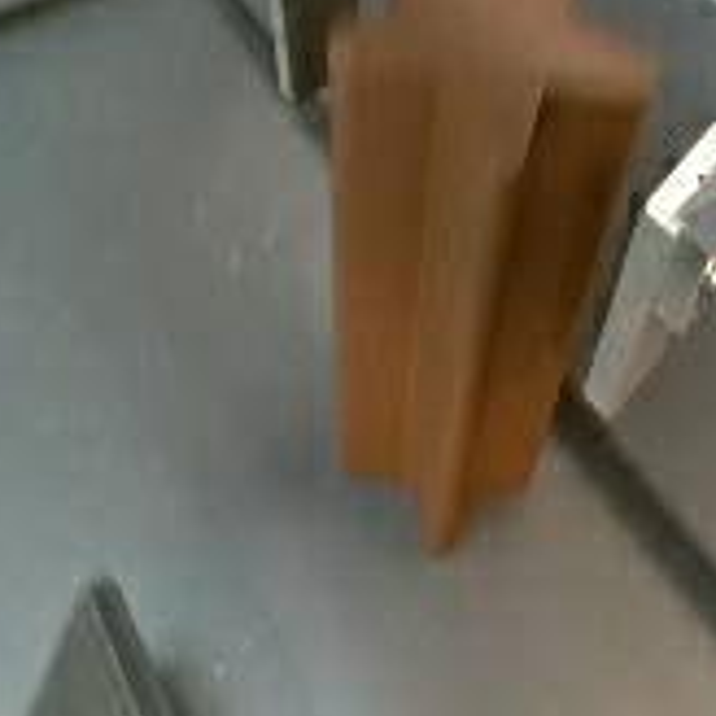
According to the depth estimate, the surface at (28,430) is 19.5cm from the camera.
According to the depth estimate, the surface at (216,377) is 20.5cm from the camera.
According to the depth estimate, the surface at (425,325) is 14.3cm from the camera.
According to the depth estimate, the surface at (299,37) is 14.2cm from the camera.
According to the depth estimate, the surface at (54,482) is 18.8cm from the camera.
